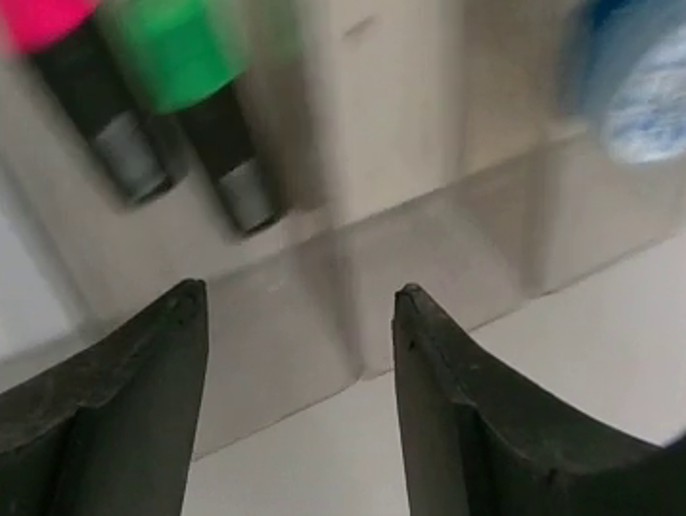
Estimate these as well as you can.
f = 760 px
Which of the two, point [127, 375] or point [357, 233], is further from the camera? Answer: point [357, 233]
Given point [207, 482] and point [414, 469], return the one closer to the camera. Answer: point [414, 469]
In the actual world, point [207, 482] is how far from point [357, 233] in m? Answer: 0.118
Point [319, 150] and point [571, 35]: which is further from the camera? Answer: point [319, 150]
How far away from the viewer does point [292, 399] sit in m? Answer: 0.325
